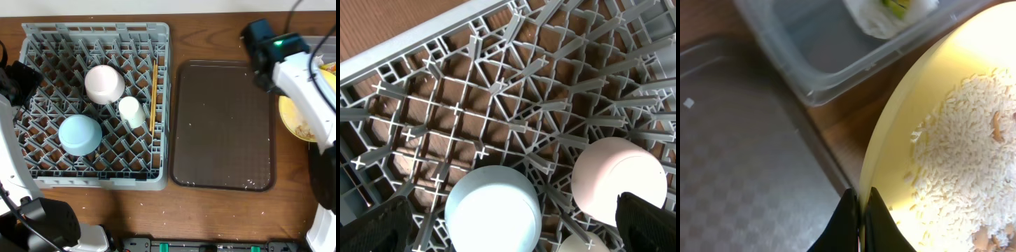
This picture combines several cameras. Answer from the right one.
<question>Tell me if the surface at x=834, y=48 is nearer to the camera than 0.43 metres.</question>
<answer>Yes</answer>
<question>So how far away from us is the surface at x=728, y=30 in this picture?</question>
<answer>0.223 metres</answer>
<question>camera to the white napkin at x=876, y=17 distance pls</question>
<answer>0.215 metres</answer>
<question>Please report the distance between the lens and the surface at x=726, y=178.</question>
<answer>0.222 metres</answer>
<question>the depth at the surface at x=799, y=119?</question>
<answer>0.234 metres</answer>
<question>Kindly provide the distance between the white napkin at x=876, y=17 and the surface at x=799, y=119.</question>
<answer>0.125 metres</answer>
